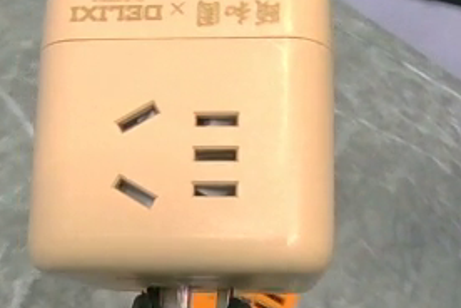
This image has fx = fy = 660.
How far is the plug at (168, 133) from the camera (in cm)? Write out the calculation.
Physical span ~ 5.4 cm
Edge pixels: (35, 133), (331, 133)
Span in the image = 331 - 35 = 296 px
Distance from the camera = focal length * physical span / span in the image = 660 * 5.4 / 296 = 12.0 cm
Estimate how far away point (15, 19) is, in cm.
45.8
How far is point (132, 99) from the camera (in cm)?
11.8
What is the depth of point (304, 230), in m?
0.112
